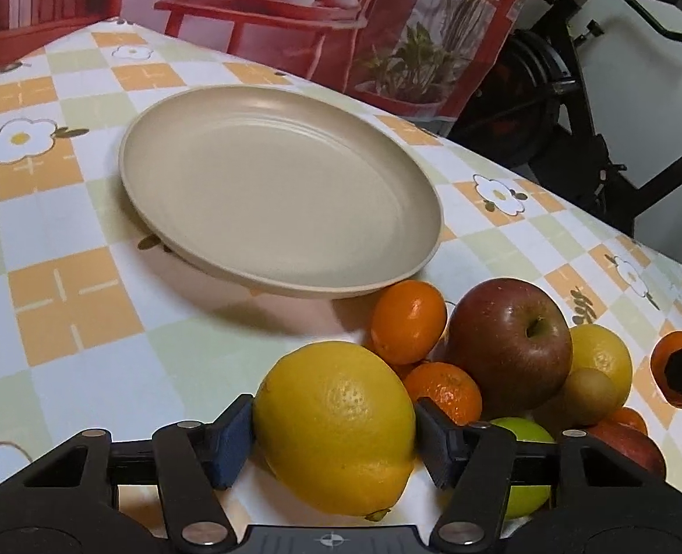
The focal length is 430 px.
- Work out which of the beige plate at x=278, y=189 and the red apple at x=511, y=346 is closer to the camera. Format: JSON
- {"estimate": "red apple"}
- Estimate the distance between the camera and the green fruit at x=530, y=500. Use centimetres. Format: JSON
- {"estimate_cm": 14.6}
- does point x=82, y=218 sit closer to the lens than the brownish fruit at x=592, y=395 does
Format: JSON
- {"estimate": false}
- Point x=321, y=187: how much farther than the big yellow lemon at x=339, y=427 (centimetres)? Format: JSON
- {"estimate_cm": 16.1}
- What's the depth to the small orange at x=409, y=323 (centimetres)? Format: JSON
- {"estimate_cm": 19.4}
